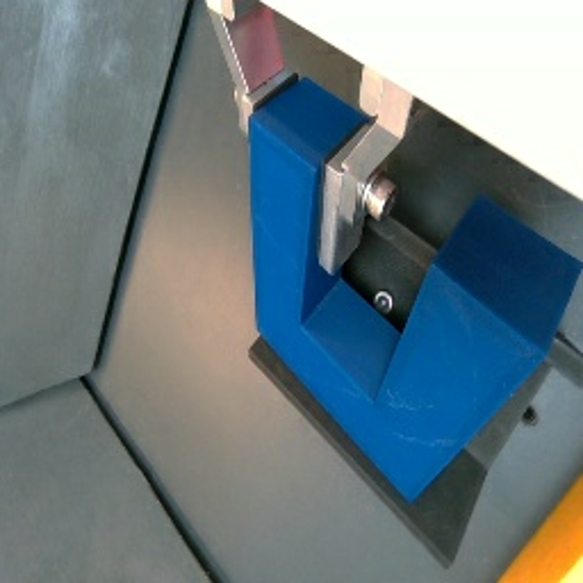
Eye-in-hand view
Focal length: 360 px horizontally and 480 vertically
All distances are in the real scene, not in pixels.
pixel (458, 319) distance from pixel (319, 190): 0.05 metres
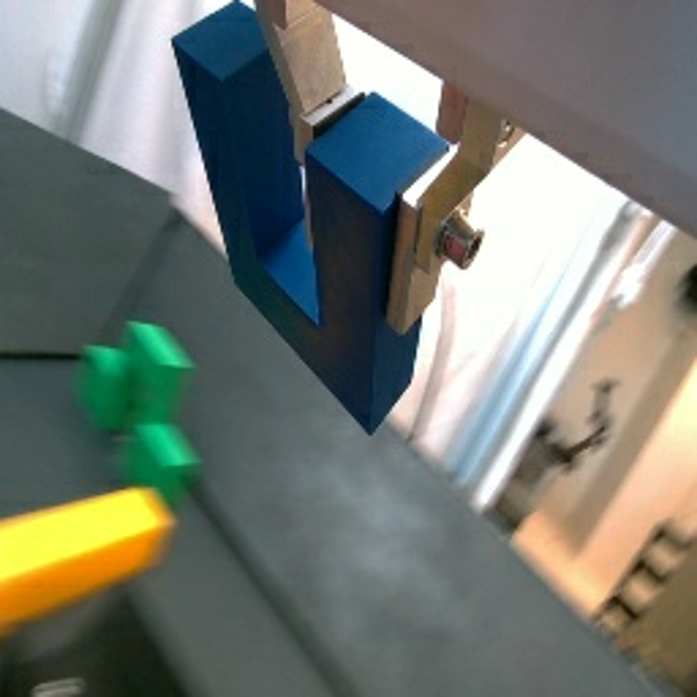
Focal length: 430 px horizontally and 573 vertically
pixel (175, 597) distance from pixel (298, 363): 0.25 metres
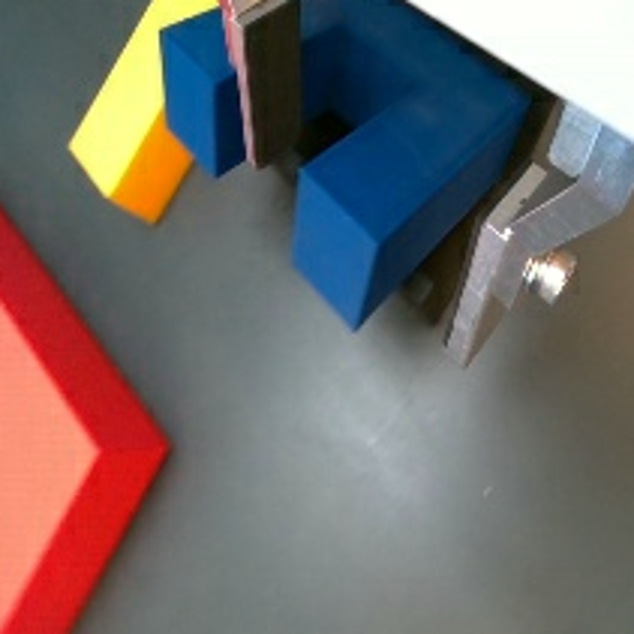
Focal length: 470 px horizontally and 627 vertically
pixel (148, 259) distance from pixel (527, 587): 0.23 metres
